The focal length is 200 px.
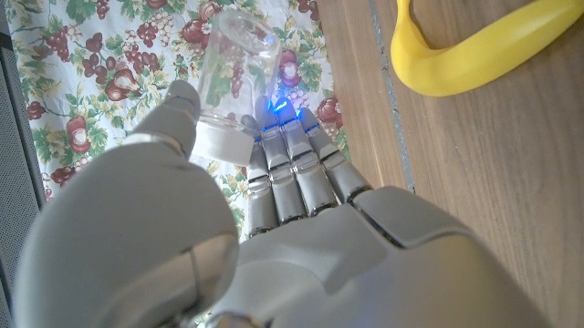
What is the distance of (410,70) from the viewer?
0.20m

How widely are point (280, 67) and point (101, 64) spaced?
1.580 ft

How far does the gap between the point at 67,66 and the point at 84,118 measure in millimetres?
143

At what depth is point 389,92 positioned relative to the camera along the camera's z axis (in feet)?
0.99

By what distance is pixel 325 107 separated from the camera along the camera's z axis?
1.823ft

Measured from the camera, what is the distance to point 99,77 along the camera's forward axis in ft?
1.80

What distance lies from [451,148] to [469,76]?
8.8cm

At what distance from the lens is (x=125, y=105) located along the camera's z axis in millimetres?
546

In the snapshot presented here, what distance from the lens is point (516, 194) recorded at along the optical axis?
0.16 m

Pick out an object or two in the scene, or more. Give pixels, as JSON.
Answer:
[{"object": "clear medicine bottle", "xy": [232, 74]}]

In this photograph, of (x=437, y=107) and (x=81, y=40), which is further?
(x=81, y=40)

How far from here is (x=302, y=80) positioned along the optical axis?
1.818 ft

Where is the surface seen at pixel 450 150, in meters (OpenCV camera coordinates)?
(0.172, -0.017, 0.215)

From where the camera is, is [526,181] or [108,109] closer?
[526,181]

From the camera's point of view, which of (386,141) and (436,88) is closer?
(436,88)

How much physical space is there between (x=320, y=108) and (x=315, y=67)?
0.339 feet

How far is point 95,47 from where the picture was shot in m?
0.55

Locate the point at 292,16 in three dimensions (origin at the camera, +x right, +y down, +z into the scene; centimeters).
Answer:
(1.4, -38.0, 55.6)
